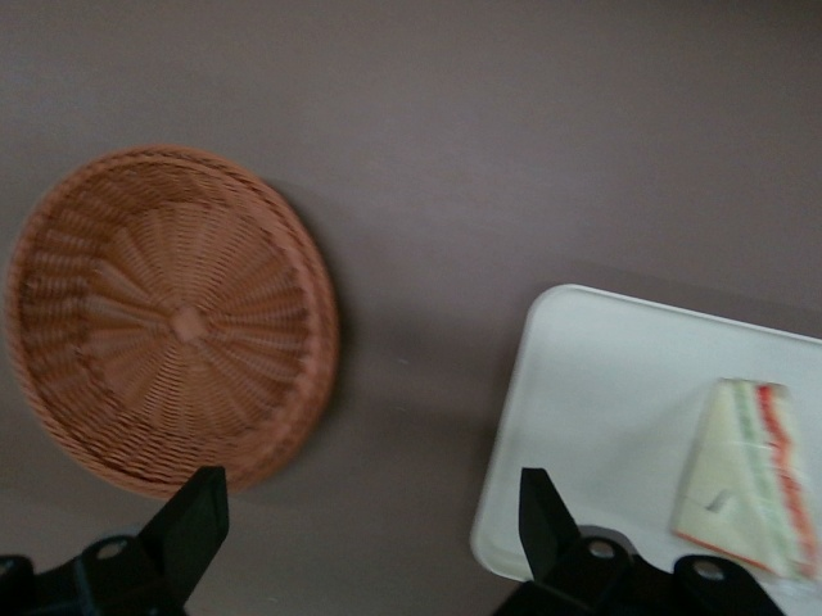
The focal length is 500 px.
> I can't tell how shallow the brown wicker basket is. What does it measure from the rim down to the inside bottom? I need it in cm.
Around 4.7 cm
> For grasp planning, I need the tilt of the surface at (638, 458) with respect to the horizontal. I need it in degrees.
Around 1 degree
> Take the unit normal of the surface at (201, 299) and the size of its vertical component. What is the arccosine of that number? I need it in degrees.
Around 1 degree
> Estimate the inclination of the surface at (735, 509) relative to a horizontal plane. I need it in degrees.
Around 2 degrees
